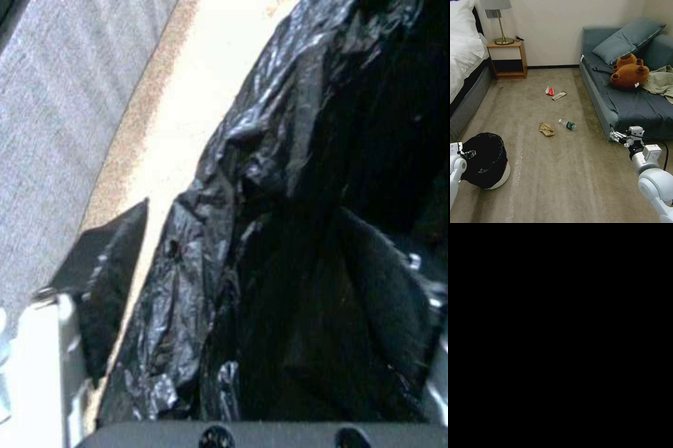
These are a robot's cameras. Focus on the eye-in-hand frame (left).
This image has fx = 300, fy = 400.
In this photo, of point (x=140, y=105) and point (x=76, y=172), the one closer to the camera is point (x=76, y=172).
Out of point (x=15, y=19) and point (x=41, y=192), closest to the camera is point (x=15, y=19).
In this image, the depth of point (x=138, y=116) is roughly 0.486m.
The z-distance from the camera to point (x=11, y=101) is 0.306m.
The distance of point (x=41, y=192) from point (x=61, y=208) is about 0.037m.
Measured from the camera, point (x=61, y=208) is 0.395m away.
